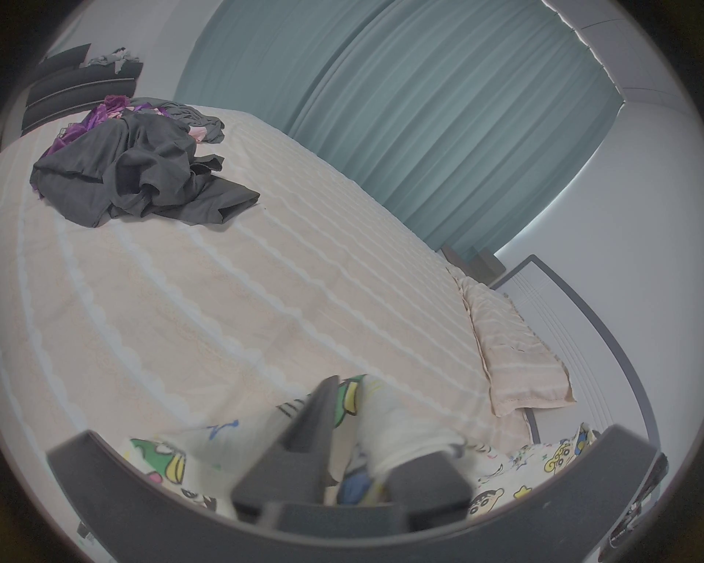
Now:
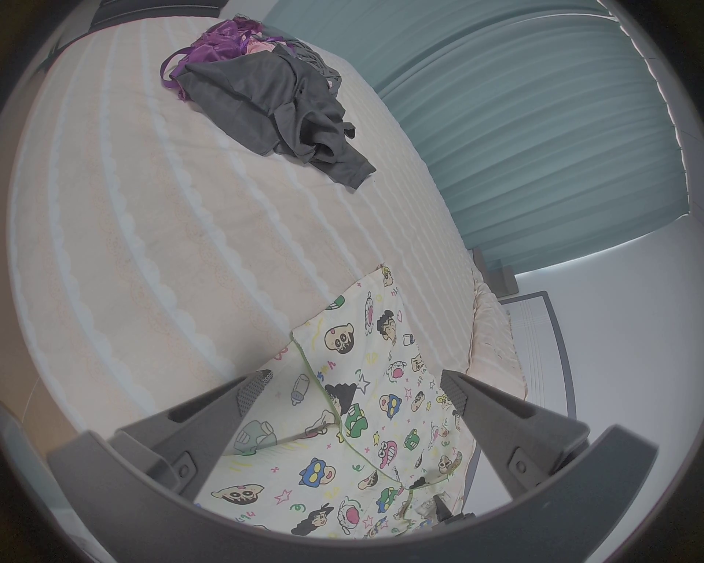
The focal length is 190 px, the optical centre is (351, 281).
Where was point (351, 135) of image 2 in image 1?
[217, 168]
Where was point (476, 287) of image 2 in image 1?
[460, 285]
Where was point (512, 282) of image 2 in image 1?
[494, 262]
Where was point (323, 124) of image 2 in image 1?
[142, 161]
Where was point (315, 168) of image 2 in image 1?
[160, 217]
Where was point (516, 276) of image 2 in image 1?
[496, 255]
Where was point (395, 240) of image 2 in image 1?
[308, 271]
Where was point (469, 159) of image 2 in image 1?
[398, 161]
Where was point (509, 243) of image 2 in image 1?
[474, 226]
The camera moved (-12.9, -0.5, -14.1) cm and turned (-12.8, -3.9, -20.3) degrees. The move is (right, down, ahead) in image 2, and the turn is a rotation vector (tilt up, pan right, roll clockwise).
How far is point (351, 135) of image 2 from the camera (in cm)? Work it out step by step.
Same point in image 1: (217, 168)
Lens distortion: too large to triangulate
Depth ≈ 35.8 cm
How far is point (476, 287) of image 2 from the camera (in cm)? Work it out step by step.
Same point in image 1: (460, 285)
Lens distortion: too large to triangulate
Depth ≈ 91.6 cm
